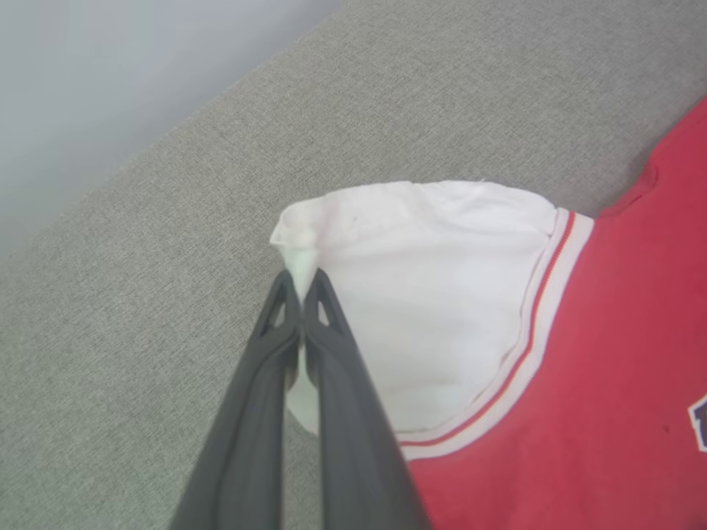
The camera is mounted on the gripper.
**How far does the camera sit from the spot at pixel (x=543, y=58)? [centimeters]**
That's 24.3 centimeters.

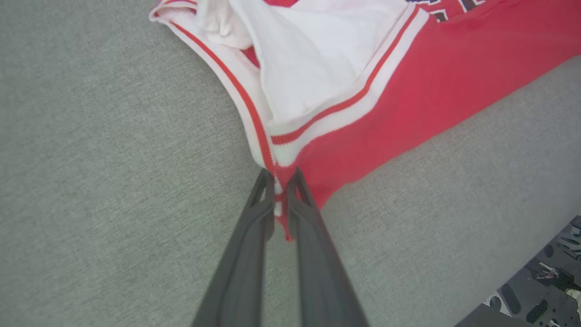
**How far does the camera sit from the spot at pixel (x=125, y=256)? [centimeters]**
That's 13.3 centimeters.

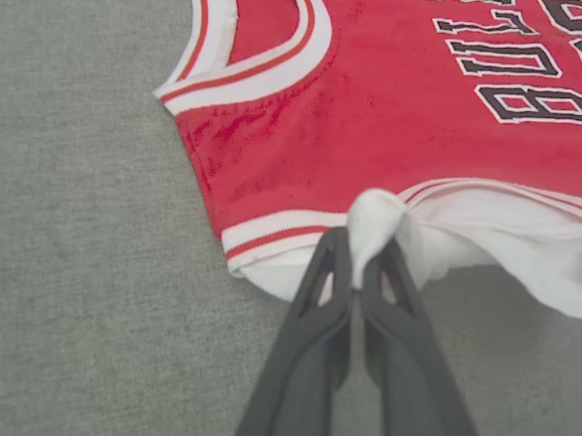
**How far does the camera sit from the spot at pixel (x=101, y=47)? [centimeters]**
That's 25.0 centimeters.

